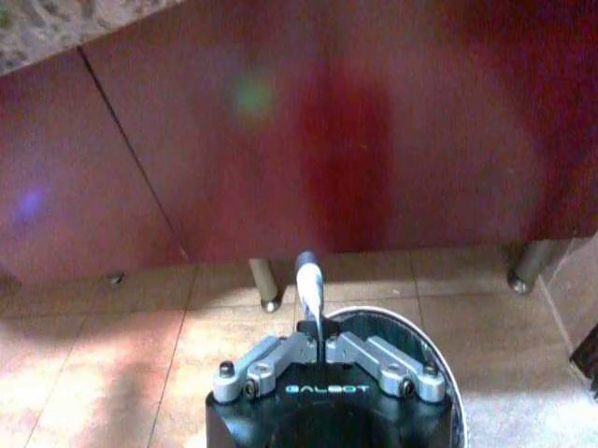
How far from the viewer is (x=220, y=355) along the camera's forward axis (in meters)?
0.774

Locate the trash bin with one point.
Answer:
[439,373]

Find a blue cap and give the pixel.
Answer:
[306,259]
